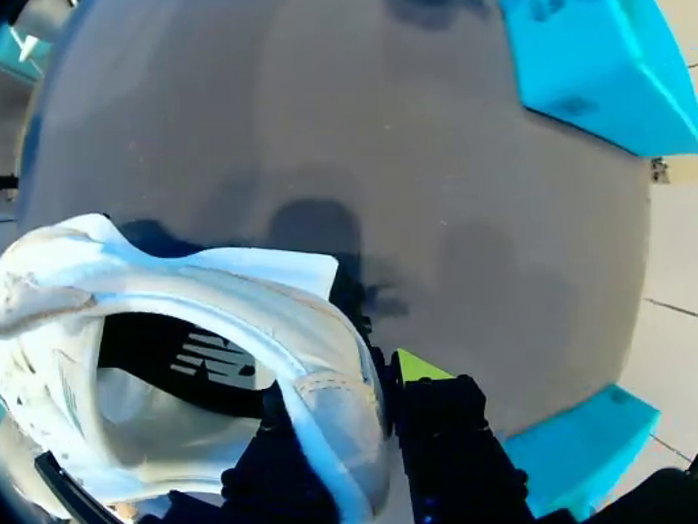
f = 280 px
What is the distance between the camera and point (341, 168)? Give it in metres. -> It's about 0.201 metres away.
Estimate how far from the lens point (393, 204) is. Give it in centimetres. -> That's 20.9 centimetres.
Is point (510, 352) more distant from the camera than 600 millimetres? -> Nope
